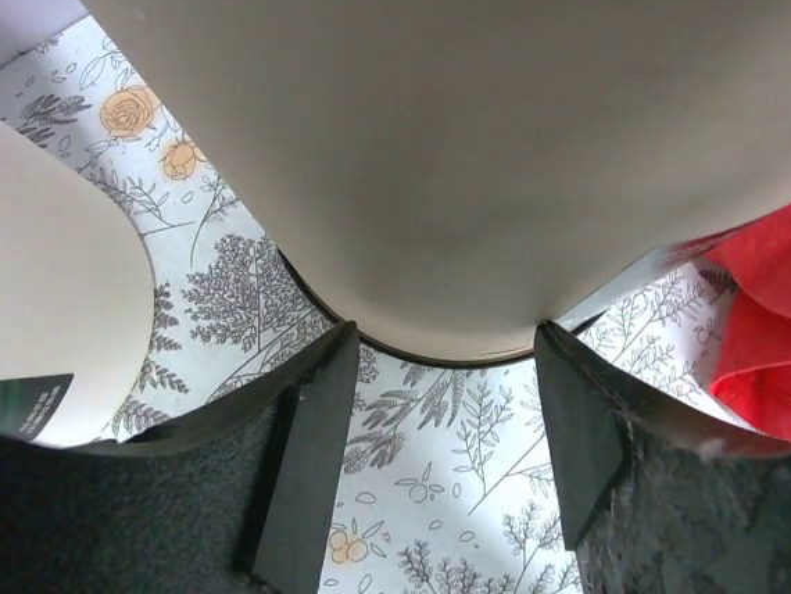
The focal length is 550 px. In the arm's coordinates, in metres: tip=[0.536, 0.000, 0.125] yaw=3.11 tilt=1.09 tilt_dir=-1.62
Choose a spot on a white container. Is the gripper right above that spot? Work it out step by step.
White container: pixel (75, 271)
Going straight down, the gripper lands at: (441, 357)
Gap right in the picture ≈ -0.134 m
Gap up in the picture ≈ 0.027 m
Picture right, in the arm's axes = (cos(yaw), sin(yaw)) = (cos(3.11), sin(3.11)) = (-1.000, 0.032)
Picture up, in the arm's axes = (-sin(yaw), cos(yaw)) = (-0.032, -1.000)
Move = gap right · picture right + gap up · picture up = -0.134 · (-1.000, 0.032) + 0.027 · (-0.032, -1.000) = (0.133, -0.031) m
New position = tip + move = (0.536, 0.000) + (0.133, -0.031) = (0.669, -0.031) m
Distance to move = √(0.133² + (-0.031)²) = 0.137 m
Lined up (within 0.02 m)? 0.137 ≥ 0.02, so no
